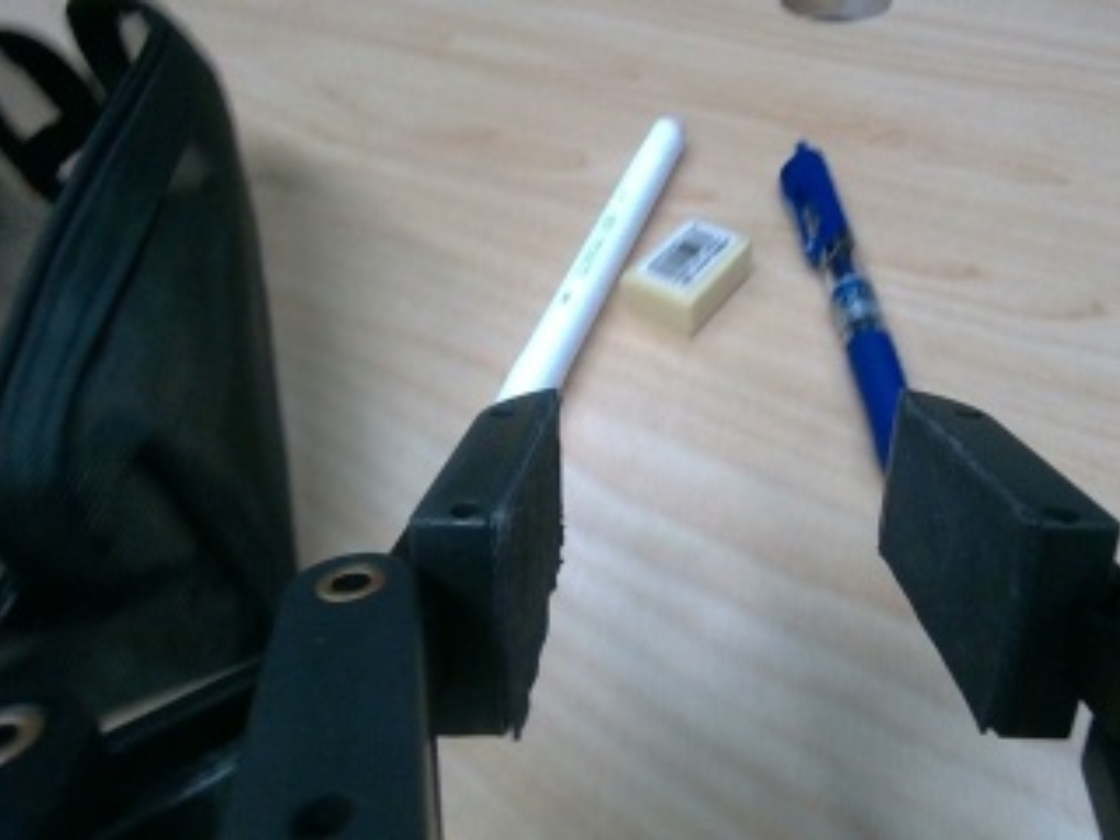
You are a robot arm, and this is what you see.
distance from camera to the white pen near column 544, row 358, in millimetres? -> 187 millimetres.
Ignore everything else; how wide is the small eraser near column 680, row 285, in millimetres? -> 22 millimetres.
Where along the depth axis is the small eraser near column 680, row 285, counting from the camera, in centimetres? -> 19.8 centimetres.
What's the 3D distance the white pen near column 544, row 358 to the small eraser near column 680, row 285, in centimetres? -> 4.1 centimetres.
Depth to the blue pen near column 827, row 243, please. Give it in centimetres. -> 21.3 centimetres.
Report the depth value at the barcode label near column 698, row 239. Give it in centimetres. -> 21.0 centimetres.
